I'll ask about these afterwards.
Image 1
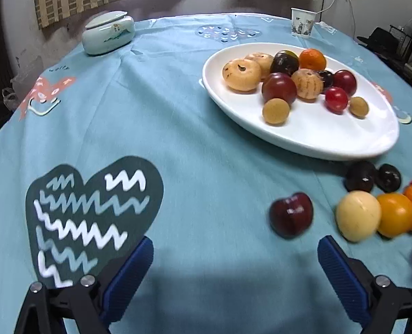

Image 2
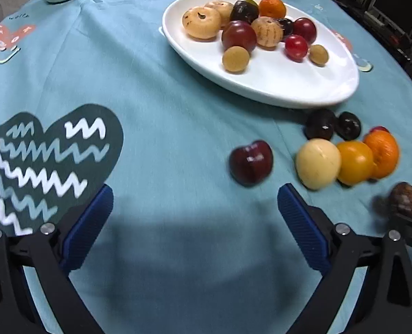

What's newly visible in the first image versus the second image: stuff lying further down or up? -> up
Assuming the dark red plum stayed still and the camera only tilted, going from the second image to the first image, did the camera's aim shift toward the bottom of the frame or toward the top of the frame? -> toward the top of the frame
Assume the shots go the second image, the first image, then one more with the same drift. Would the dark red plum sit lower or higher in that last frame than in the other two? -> lower
